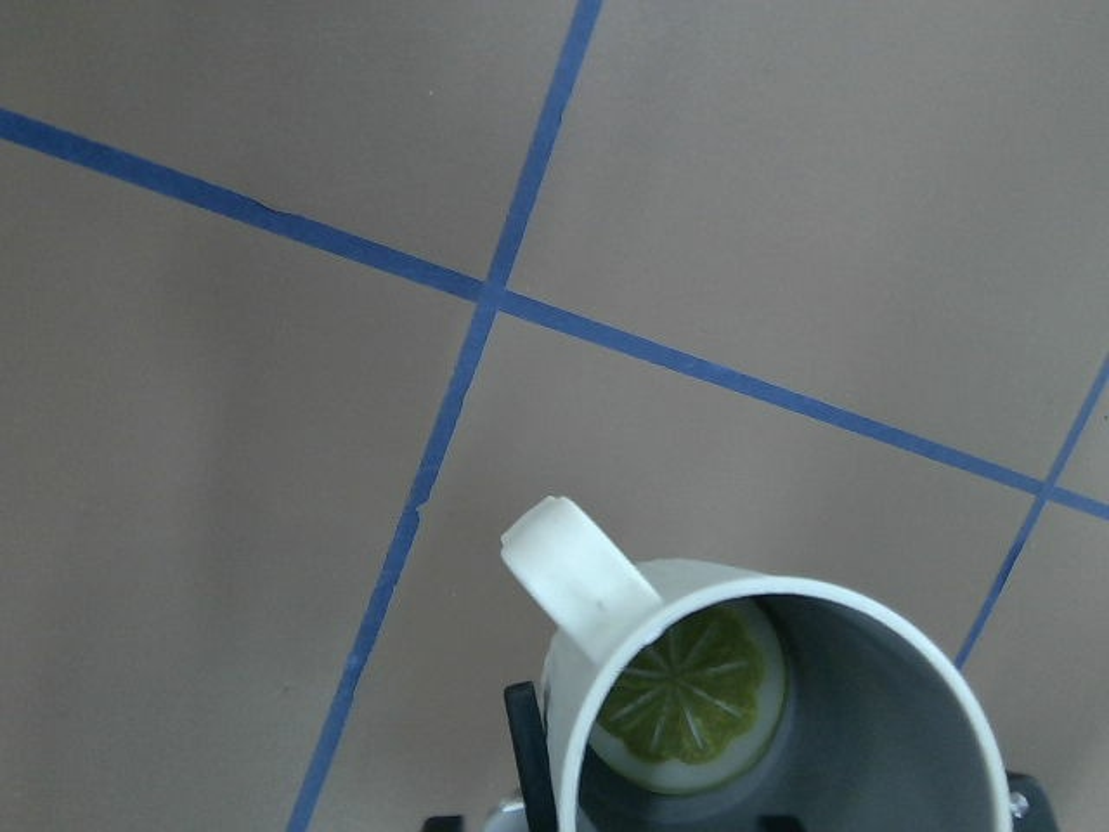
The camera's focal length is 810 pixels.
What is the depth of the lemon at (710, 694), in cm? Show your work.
Actual size ≈ 5.3 cm
Endpoints: (628, 777), (774, 631)
Apparent size = sqrt((774 - 628)^2 + (777 - 631)^2) = 206 px
Distance = focal length * actual size / apparent size = 810 * 5.3 / 206 = 20.8 cm
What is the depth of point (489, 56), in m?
0.323
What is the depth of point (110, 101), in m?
0.285
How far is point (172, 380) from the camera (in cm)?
31.8
